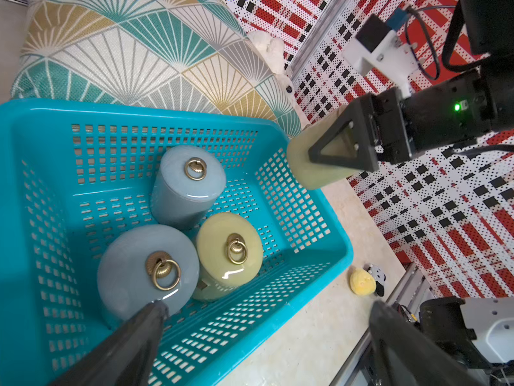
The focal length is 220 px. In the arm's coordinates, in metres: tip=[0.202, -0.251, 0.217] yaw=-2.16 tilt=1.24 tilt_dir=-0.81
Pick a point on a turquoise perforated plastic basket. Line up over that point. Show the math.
Turquoise perforated plastic basket: at (138, 111)
Going straight down, the gripper lands at: (169, 353)
Offset right in the picture ~ -0.105 m
Offset up in the picture ~ 0.198 m
Picture right, in the arm's axes = (cos(yaw), sin(yaw)) = (cos(-2.16), sin(-2.16)) = (-0.556, -0.831)
Picture up, in the arm's axes = (-sin(yaw), cos(yaw)) = (0.831, -0.556)
Move = offset right * picture right + offset up * picture up = -0.105 * (-0.556, -0.831) + 0.198 * (0.831, -0.556) = (0.223, -0.023) m
Goal = tip + move = (0.202, -0.251) + (0.223, -0.023) = (0.425, -0.274) m
Length of the move = sqrt(0.223**2 + (-0.023)**2) = 0.224 m
Lined up before moving (within 0.02 m)? 0.224 >= 0.02, so no
